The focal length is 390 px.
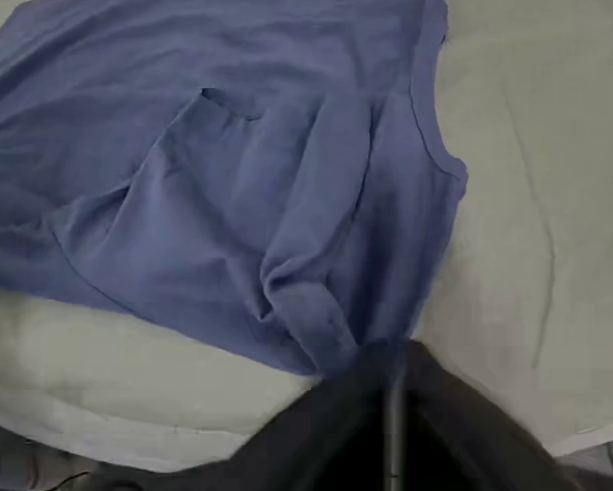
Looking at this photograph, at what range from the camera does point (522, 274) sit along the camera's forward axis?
7.33 inches

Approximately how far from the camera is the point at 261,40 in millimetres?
298

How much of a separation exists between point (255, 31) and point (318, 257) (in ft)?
0.757

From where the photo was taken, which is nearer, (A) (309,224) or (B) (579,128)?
(A) (309,224)

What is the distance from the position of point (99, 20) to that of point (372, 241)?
0.408m

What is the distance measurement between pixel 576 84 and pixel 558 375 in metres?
0.228

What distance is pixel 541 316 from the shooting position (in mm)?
174

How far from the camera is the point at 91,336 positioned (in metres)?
0.202

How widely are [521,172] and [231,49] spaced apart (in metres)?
0.248

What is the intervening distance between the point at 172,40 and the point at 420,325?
32.4cm

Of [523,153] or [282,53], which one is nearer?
[523,153]

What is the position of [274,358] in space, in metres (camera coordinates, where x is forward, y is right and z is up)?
(0.179, -0.016, -0.052)

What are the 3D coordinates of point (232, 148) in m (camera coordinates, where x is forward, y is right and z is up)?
(0.232, -0.046, 0.057)

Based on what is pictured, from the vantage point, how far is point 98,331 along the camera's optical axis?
203mm

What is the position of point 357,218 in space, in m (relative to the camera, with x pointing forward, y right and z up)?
(0.199, 0.026, 0.014)

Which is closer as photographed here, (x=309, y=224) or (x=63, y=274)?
(x=309, y=224)

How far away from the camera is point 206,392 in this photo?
0.182m

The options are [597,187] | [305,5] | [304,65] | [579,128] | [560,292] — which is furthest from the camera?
[305,5]

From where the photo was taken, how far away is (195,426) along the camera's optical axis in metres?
0.176

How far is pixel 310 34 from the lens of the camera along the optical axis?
29.1 cm

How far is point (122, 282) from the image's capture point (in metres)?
0.203

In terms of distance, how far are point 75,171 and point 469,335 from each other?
0.272 metres

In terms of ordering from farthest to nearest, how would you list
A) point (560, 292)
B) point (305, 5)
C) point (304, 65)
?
point (305, 5)
point (304, 65)
point (560, 292)
